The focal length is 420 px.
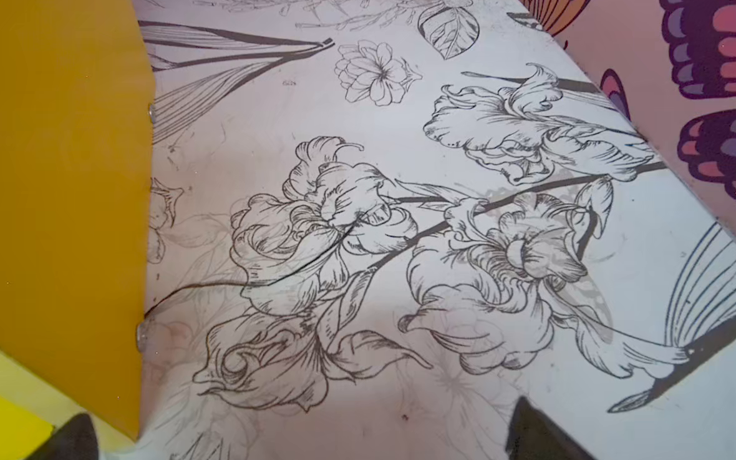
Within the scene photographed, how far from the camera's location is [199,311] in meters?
0.176

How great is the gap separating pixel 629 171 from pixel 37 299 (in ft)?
0.913

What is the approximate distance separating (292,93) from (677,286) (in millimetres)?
218

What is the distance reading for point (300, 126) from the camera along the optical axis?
0.244 metres

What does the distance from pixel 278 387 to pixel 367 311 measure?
0.048 meters

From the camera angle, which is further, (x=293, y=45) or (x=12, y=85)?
(x=293, y=45)

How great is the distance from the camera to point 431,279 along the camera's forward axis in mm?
202

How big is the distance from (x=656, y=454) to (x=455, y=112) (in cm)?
17.7

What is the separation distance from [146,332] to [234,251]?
49 mm

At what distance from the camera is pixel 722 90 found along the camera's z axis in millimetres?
287

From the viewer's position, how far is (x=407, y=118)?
259 mm

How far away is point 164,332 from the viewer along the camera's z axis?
0.169 metres

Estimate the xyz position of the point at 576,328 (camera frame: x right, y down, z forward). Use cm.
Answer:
(8.6, 3.8, 20.0)

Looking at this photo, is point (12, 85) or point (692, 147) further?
point (692, 147)

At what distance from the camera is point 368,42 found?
298 mm

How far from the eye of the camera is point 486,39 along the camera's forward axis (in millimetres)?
312

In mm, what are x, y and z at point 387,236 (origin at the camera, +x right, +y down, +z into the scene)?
(8, 2, 211)

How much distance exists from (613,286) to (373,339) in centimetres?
11.4

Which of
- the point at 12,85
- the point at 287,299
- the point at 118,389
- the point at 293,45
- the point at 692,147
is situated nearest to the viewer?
the point at 12,85

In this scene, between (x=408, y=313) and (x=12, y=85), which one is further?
(x=408, y=313)

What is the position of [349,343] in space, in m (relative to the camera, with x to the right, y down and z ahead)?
(-0.009, 0.044, 0.180)

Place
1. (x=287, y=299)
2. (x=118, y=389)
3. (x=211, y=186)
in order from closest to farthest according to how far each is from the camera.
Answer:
(x=118, y=389) → (x=287, y=299) → (x=211, y=186)

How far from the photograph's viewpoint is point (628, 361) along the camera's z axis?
0.640 ft
